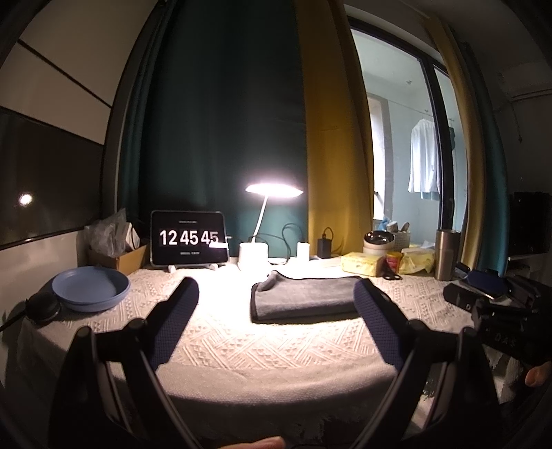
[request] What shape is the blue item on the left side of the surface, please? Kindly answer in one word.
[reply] Round
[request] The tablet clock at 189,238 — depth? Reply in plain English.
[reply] The depth is 62.2cm.
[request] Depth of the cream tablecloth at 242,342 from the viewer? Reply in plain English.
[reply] Close to 28.5cm.
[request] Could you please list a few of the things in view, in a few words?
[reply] Lamp, curtains, window, folded cloth, tumbler
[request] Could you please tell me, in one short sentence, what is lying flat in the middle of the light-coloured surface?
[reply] It is a folded dark grey piece of fabric.
